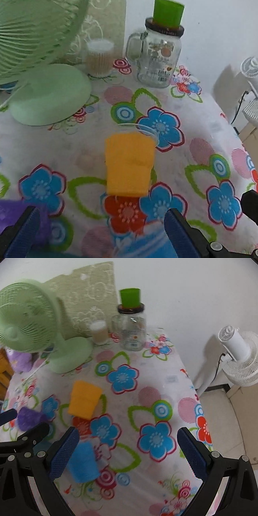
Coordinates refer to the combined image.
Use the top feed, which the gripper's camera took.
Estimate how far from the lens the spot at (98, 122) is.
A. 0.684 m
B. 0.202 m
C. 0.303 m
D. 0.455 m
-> C
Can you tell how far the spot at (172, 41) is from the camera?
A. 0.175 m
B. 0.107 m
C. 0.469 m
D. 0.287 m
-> D
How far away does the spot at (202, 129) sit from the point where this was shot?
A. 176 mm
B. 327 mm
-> B
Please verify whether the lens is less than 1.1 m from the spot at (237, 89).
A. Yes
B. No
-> A
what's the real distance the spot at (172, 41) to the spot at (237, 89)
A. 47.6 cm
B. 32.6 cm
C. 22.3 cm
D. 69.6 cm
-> D
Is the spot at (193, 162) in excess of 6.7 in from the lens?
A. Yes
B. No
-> A
